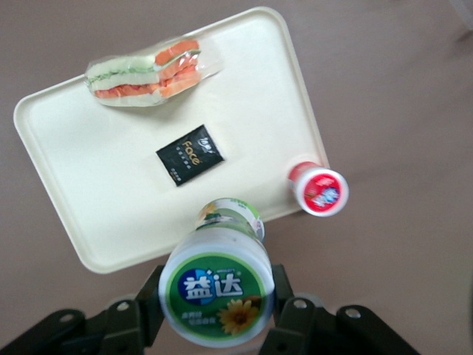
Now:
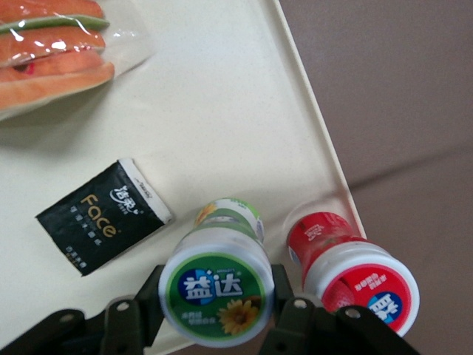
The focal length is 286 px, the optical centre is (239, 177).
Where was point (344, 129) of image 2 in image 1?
[323, 116]
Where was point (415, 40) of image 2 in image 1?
[364, 70]
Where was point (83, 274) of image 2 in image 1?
[177, 185]
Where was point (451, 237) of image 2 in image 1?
[380, 181]
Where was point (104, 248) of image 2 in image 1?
[191, 170]
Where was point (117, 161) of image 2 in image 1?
[203, 124]
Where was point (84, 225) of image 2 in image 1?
[182, 157]
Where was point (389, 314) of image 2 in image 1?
[332, 198]
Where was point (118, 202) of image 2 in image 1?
[202, 146]
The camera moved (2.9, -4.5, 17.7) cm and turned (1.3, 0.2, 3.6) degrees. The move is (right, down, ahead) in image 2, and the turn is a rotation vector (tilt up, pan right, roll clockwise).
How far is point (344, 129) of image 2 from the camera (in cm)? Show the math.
Same point in image 1: (323, 116)
Lens distortion: small
With the camera's turn undone = (323, 116) rotated by (-1.3, -0.2, -3.6) degrees = (318, 118)
Parallax in x = 318 - 344 = -26 px
Pixels from centre = 318 - 239 = 79 px
Depth = (focal length * move right - pixels from centre * move ahead) / parallax = (286 * 2.9 - 79 * 17.7) / (-26) = (829.4 - 1398.3) / (-26) = -568.9 / (-26) = 21.9 cm
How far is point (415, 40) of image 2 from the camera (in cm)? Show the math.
Same point in image 1: (364, 70)
Lens distortion: small
With the camera's turn undone = (364, 70) rotated by (-1.3, -0.2, -3.6) degrees = (355, 70)
Parallax in x = 355 - 415 = -60 px
Pixels from centre = 355 - 239 = 116 px
Depth = (focal length * move right - pixels from centre * move ahead) / parallax = (286 * 2.9 - 116 * 17.7) / (-60) = (829.4 - 2053.2) / (-60) = -1223.8 / (-60) = 20.4 cm
